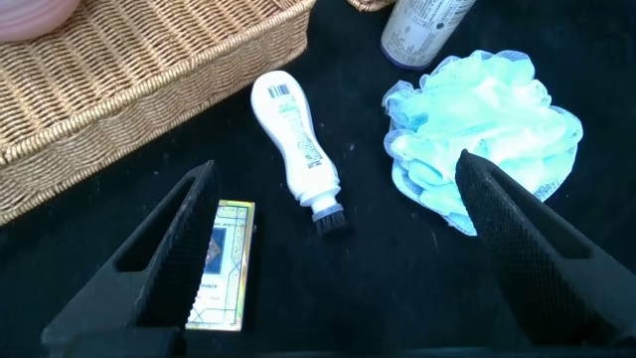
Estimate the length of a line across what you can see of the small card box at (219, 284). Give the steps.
True size ≈ 9.5 cm
Edges: (214, 330), (230, 201)
Apparent size = √((230 - 214)² + (330 - 201)²) = 130 px
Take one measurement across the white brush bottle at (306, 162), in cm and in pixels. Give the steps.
True size ≈ 13.6 cm
Edges: (265, 73), (330, 214)
Apparent size = √((330 - 265)² + (214 - 73)²) = 155 px
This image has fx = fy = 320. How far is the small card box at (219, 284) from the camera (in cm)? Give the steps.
Distance = focal length · true size / apparent size = 320 · 9.5 / 130 = 23.4 cm
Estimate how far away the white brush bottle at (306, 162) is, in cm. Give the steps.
Distance = focal length · true size / apparent size = 320 · 13.6 / 155 = 28.1 cm
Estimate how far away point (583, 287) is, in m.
0.068
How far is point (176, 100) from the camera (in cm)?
26.4
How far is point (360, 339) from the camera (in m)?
0.252
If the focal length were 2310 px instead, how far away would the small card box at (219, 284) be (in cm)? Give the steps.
Distance = focal length · true size / apparent size = 2310 · 9.5 / 130 = 168.8 cm
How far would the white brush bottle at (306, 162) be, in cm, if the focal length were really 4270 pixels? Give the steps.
Distance = focal length · true size / apparent size = 4270 · 13.6 / 155 = 374.7 cm
